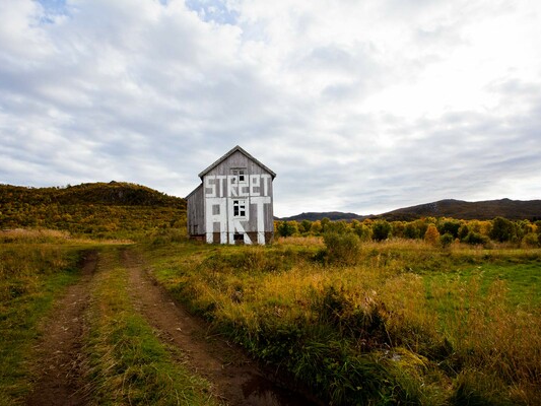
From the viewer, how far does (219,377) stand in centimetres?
536

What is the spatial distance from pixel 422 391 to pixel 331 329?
6.56ft

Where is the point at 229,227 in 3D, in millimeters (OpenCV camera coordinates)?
(-3506, 2152, 25890)

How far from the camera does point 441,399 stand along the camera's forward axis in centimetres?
405

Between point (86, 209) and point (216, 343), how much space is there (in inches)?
2079

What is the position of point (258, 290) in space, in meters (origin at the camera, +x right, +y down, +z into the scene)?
(-0.38, 2.69, 9.24)

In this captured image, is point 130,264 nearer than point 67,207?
Yes

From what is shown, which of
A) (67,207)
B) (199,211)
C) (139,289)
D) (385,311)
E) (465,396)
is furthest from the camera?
(67,207)

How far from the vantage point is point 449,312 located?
8.31 metres

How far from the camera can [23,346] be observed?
6.31 m

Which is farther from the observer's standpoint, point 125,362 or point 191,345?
point 191,345

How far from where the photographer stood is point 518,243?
87.4 ft

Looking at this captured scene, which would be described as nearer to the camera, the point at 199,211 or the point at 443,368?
the point at 443,368

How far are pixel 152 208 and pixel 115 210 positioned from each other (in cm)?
790

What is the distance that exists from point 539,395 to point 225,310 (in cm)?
596

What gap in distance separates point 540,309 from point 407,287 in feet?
9.05

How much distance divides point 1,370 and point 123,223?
134 feet

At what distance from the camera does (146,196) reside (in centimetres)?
6482

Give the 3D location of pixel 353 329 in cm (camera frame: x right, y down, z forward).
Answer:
(166, 253, 604)

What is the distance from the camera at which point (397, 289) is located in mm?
8375

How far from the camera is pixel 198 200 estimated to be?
2788 cm

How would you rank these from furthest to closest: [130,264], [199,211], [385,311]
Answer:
[199,211] > [130,264] > [385,311]

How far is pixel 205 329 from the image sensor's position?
7.46 meters
